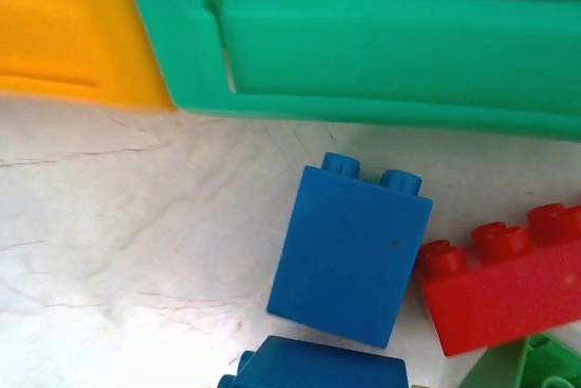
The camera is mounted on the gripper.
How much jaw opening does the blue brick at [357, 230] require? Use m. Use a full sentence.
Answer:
The real-world width of the blue brick at [357, 230] is close to 0.031 m.
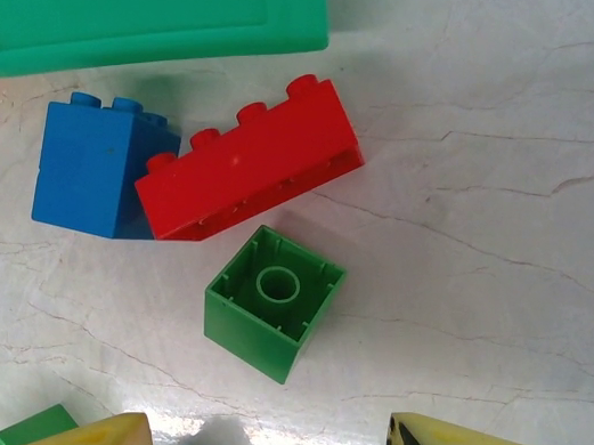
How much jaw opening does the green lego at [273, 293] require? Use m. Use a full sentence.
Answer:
The real-world width of the green lego at [273, 293] is close to 0.031 m.
